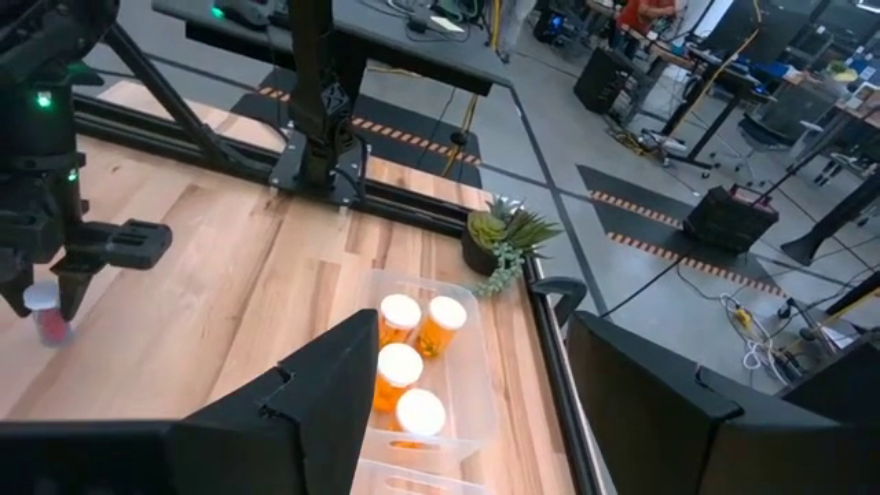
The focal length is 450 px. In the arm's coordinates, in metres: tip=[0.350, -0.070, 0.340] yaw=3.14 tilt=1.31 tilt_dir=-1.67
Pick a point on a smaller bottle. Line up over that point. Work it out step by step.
Smaller bottle: pixel (41, 294)
Spot straight below the gripper: below the image
Gap right in the image: about -0.258 m
Gap up in the image: about 0.196 m
Image right, in the arm's axes = (cos(yaw), sin(yaw)) = (cos(3.14), sin(3.14)) = (-1.000, 0.002)
Image up, in the arm's axes = (-sin(yaw), cos(yaw)) = (-0.002, -1.000)
Move = gap right * image right + gap up * image up = -0.258 * (-1.000, 0.002) + 0.196 * (-0.002, -1.000) = (0.258, -0.197) m
Goal = tip + move = (0.350, -0.070) + (0.258, -0.197) = (0.608, -0.267) m
Length of the move = sqrt(0.258^2 + (-0.197)^2) = 0.325 m
Already lined up (within 0.02 m)? 0.325 >= 0.02, so no
